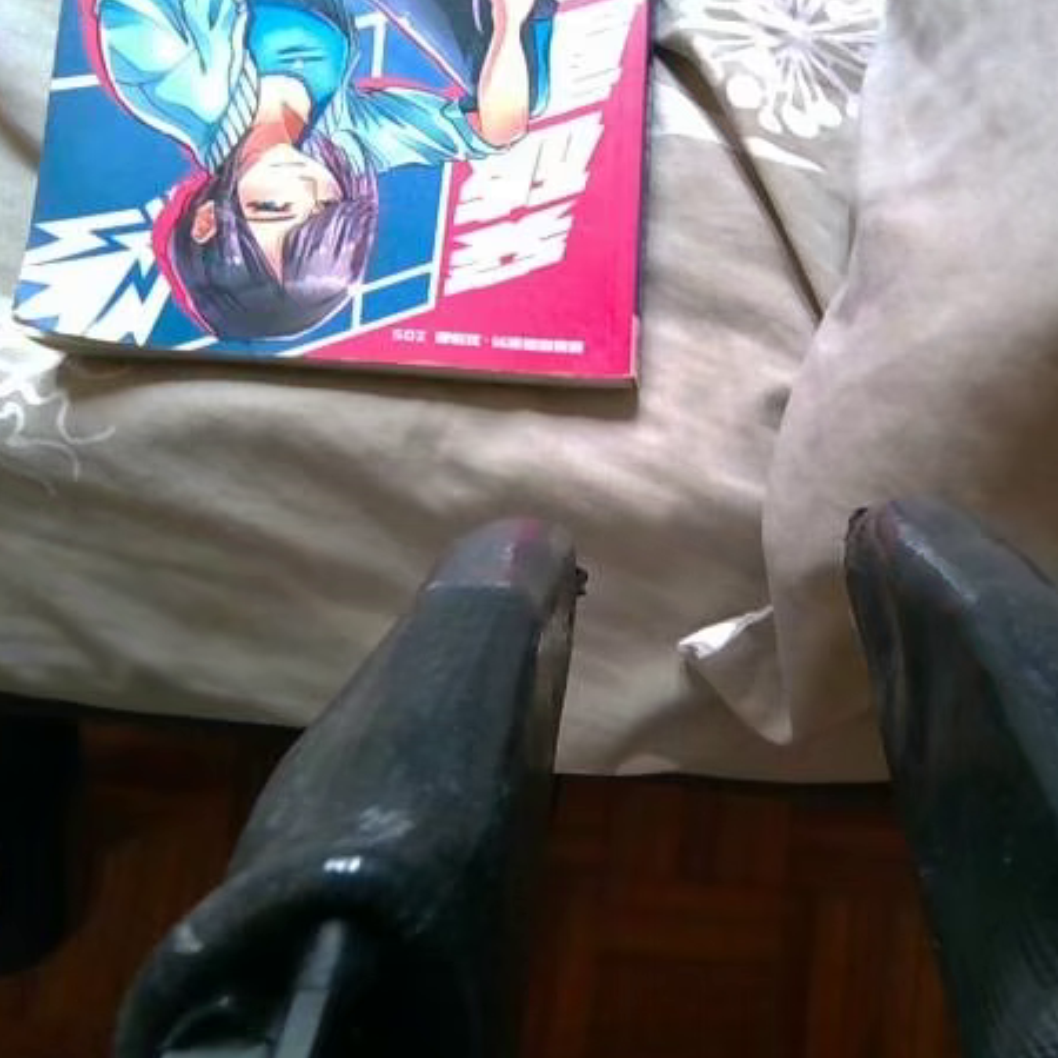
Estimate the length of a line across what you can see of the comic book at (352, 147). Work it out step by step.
Real span ≈ 14.7 cm
Endpoints: (46, 133), (643, 162)
Span in the image = √((643 - 46)² + (162 - 133)²) = 598 px
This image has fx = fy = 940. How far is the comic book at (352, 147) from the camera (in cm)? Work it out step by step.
Distance from the camera = focal length · real span / span in the image = 940 · 14.7 / 598 = 23.1 cm
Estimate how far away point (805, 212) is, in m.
0.243
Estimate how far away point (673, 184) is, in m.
0.250
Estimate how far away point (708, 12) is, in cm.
25.5
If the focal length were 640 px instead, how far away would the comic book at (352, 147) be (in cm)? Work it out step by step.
Distance from the camera = focal length · real span / span in the image = 640 · 14.7 / 598 = 15.7 cm
